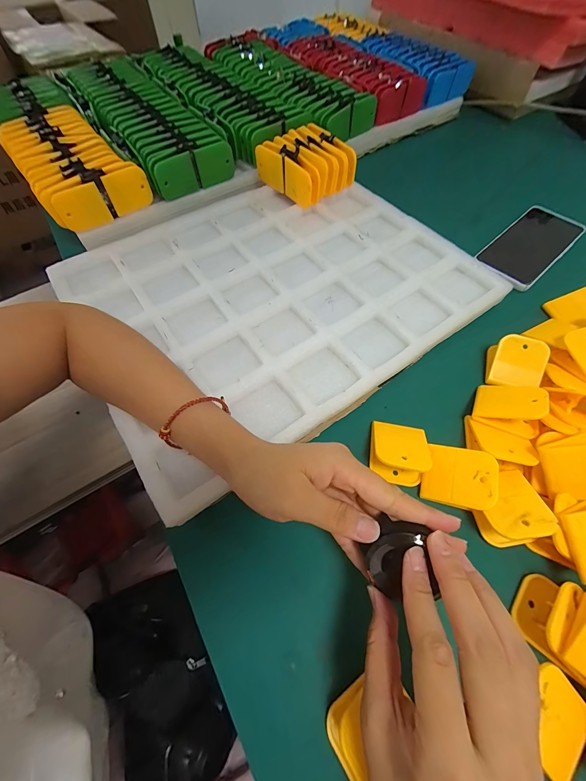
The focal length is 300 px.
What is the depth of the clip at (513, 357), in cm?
30.7
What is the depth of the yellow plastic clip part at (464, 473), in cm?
25.0
